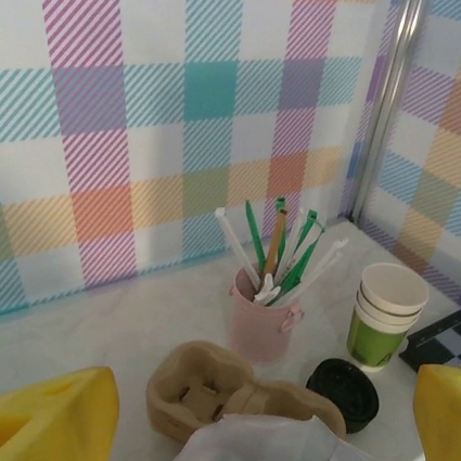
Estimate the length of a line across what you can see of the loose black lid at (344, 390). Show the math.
Physical span ≈ 8.9 cm
Edges: (321, 364), (372, 420)
Span in pixels = √((372 - 321)² + (420 - 364)²) = 76 px
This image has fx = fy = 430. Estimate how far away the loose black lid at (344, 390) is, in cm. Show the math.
Distance from the camera = focal length · physical span / span in pixels = 430 · 8.9 / 76 = 50.4 cm
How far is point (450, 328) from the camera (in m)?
0.654
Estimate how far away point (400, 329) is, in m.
0.552
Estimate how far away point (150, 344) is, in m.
0.612
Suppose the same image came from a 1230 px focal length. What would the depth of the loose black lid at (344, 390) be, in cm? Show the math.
Distance from the camera = focal length · physical span / span in pixels = 1230 · 8.9 / 76 = 144.0 cm
